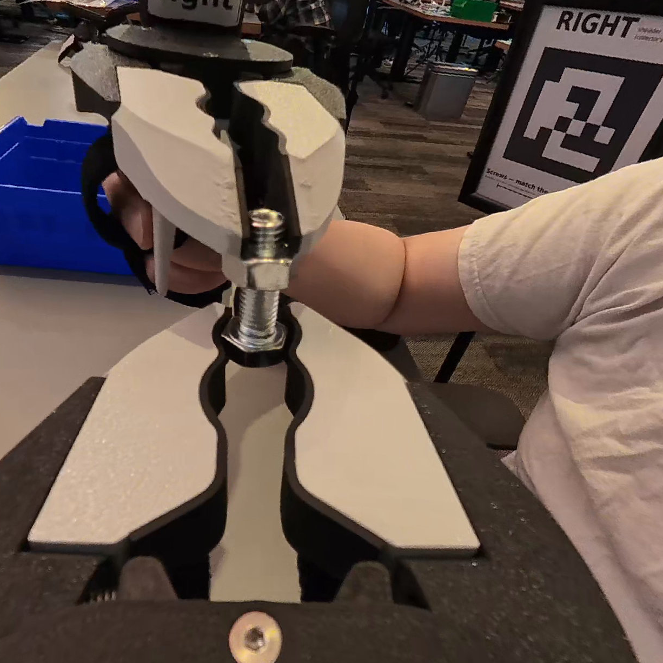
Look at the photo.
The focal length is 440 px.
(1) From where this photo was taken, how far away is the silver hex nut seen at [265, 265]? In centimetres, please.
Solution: 9.6 cm
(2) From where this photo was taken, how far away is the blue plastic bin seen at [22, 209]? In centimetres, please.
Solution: 40.1 cm
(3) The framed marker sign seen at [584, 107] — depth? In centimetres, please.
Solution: 66.1 cm
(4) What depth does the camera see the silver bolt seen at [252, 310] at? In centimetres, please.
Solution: 10.7 cm
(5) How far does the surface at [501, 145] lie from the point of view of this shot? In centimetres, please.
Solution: 75.6 cm
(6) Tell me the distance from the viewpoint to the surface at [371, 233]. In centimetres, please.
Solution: 42.4 cm
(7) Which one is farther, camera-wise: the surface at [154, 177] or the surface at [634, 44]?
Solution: The surface at [634, 44]
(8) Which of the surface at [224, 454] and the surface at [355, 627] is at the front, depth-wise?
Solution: The surface at [355, 627]
